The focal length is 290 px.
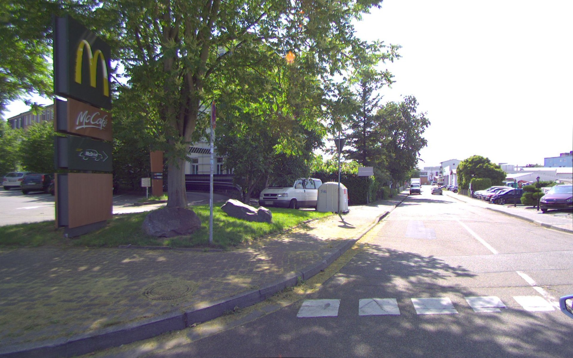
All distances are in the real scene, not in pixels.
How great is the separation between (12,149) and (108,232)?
38908 mm

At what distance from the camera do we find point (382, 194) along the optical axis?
34.4 m

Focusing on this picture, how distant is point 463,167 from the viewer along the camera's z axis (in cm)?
4682

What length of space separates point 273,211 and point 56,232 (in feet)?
20.7

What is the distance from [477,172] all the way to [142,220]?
5015cm

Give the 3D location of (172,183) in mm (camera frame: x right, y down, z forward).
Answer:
(-3484, 56, 8771)

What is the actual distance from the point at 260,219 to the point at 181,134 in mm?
3483

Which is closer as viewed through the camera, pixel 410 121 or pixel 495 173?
pixel 410 121

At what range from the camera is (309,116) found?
34.5 feet

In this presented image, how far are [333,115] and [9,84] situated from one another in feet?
59.3

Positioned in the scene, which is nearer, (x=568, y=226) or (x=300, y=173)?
(x=568, y=226)

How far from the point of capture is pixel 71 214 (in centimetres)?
601

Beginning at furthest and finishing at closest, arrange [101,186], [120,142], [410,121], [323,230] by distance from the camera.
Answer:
[410,121], [120,142], [323,230], [101,186]

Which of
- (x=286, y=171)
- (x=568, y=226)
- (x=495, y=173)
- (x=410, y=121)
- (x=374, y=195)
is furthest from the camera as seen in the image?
(x=495, y=173)

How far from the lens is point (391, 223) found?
442 inches

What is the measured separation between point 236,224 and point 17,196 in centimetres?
1846

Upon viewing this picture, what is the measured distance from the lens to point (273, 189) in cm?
1485

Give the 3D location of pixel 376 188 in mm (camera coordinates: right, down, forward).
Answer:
(9316, 721, 31069)

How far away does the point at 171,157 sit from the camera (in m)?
7.49

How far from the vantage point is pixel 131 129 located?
717 cm

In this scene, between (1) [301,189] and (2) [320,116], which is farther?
(1) [301,189]

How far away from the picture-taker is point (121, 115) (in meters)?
7.34

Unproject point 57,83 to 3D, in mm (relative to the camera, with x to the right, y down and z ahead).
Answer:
(-4638, -1873, 5892)
